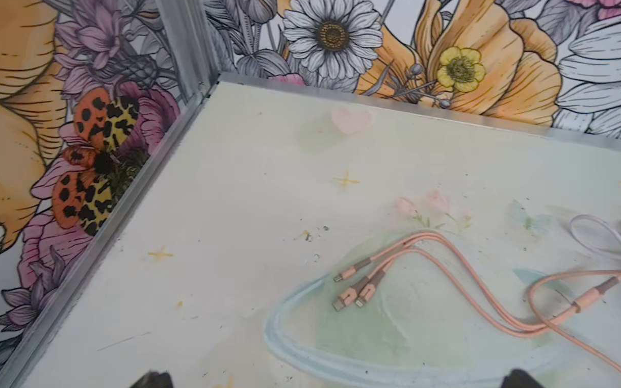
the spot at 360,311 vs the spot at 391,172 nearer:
the spot at 360,311
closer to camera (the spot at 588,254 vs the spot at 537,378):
the spot at 537,378
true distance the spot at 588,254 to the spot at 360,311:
9 inches
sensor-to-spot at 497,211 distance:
14 inches
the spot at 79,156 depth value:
14 inches
